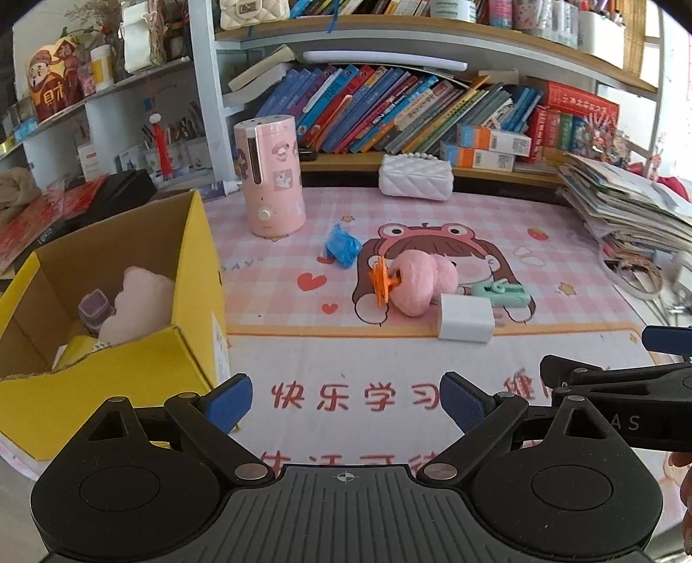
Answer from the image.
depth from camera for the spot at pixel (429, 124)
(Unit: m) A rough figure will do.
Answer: 0.56m
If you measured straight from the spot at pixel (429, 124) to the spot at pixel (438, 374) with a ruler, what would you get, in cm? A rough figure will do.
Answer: 52cm
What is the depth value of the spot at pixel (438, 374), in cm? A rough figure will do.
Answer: 26cm
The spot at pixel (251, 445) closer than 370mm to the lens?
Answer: yes
